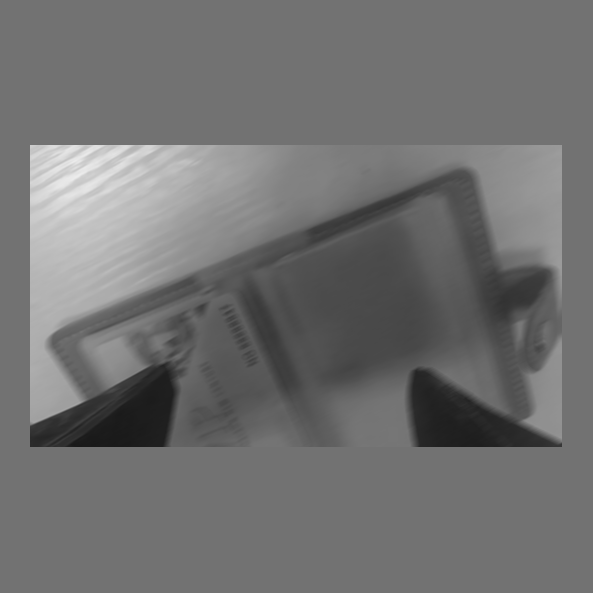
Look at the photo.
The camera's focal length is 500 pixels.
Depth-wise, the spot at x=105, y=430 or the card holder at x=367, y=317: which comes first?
the spot at x=105, y=430
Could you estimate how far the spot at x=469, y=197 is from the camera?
6.6 in
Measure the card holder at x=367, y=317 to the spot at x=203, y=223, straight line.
2.6 in
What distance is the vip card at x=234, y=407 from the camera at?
7.2 in
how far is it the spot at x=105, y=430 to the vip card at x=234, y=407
3.4 in
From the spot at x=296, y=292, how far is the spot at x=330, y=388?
1.5 in
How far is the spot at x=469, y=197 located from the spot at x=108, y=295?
5.1 in
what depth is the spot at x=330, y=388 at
7.2 in
